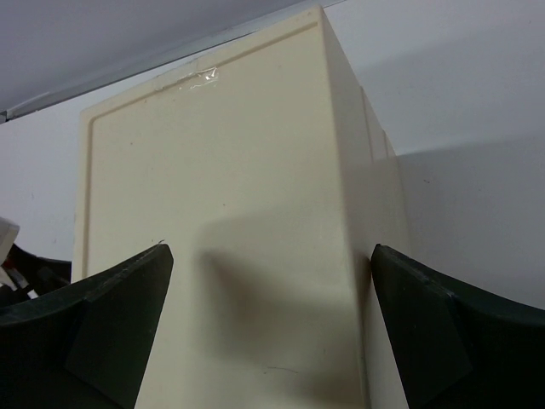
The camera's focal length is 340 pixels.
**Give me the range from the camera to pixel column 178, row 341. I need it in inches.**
Approx. 6.1 in.

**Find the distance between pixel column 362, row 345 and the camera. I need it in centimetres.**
Approx. 11.8 cm.

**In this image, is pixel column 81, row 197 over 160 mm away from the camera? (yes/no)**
Yes.

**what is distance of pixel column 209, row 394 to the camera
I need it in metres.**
Approx. 0.143 m.

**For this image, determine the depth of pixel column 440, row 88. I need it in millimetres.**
Approx. 347 mm.

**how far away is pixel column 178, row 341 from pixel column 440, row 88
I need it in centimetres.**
Approx. 34.5 cm.

